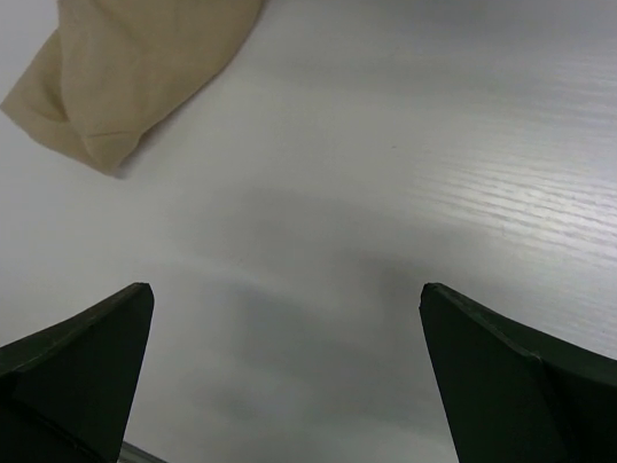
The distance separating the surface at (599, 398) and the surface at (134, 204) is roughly 0.247 meters.
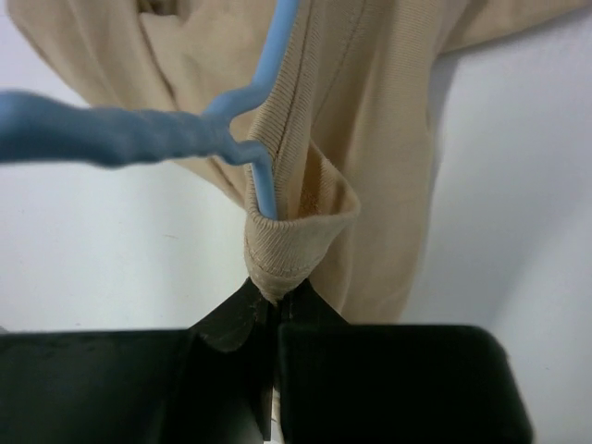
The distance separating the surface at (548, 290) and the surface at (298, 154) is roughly 0.171 meters.
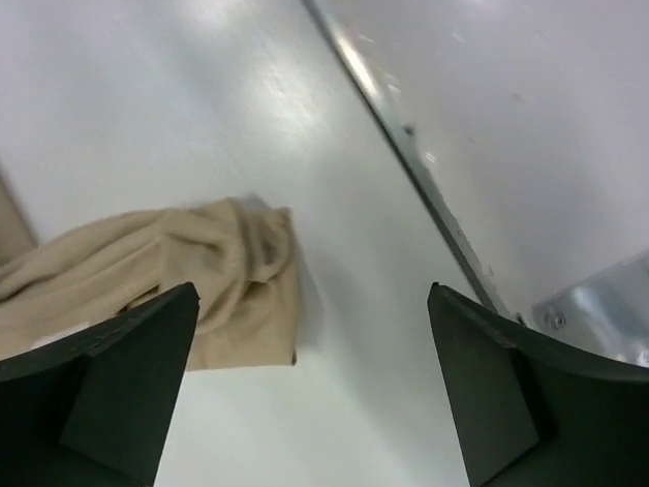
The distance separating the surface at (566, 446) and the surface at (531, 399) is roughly 0.011 meters.
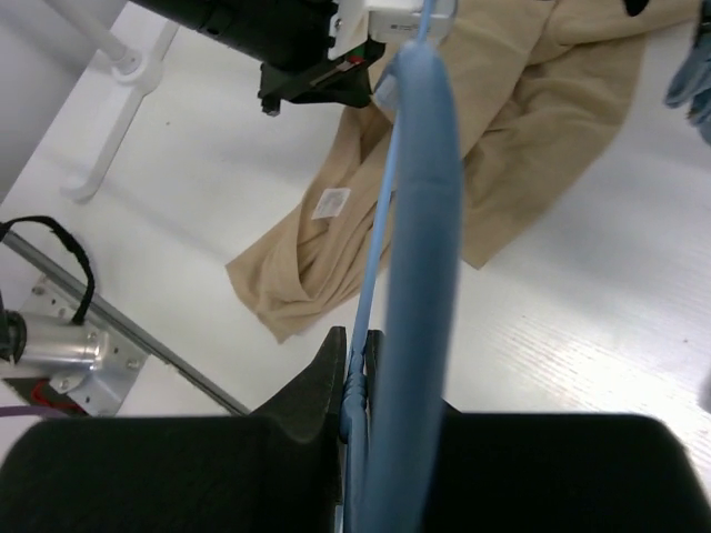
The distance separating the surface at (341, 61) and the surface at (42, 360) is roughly 0.424 meters.
